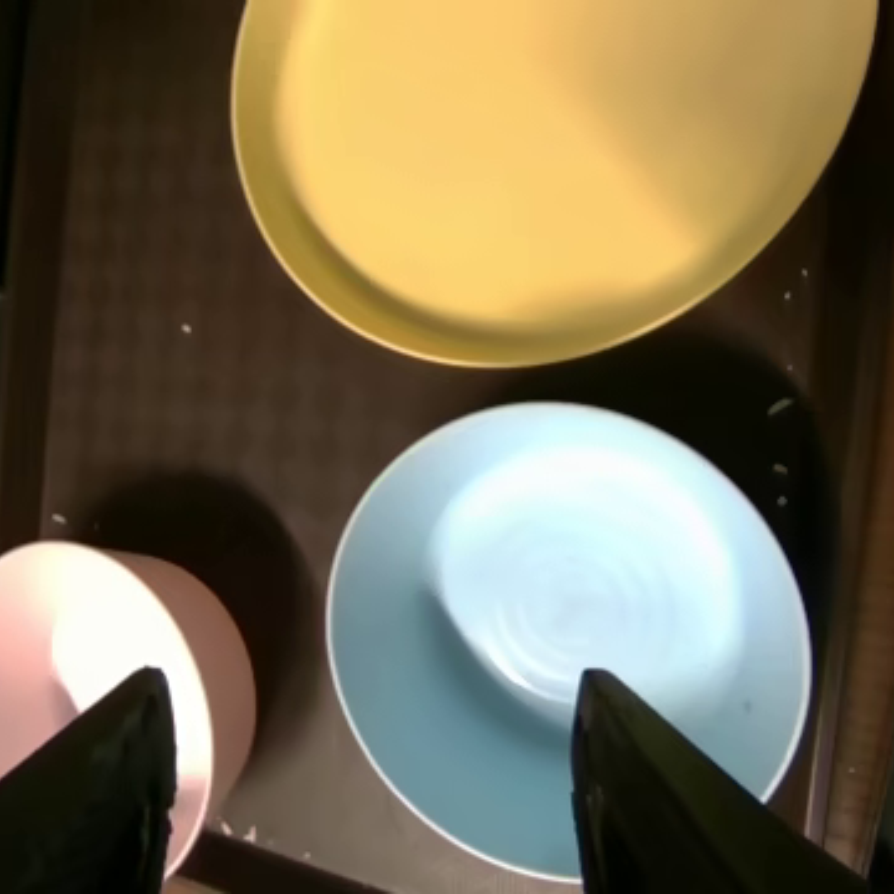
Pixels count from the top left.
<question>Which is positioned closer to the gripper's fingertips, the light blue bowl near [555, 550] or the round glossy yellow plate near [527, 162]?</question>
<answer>the light blue bowl</answer>
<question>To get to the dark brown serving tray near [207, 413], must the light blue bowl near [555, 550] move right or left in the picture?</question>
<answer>left</answer>
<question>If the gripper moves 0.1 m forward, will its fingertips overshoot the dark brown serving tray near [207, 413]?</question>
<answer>no</answer>
